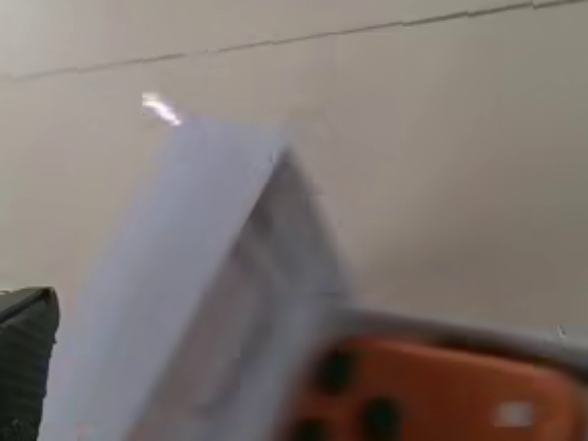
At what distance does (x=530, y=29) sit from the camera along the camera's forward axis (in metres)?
0.27

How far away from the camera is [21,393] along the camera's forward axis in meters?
0.09

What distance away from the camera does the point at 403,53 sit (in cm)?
29.8

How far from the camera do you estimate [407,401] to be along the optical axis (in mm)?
184

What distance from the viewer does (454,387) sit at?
18.0 centimetres

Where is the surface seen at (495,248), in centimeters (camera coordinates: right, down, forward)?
(5.5, 0.8, 22.4)

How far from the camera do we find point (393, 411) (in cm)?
18.5

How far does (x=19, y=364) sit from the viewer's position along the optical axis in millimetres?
85

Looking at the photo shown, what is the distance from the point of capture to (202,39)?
1.307 ft

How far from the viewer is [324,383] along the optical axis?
0.20 meters
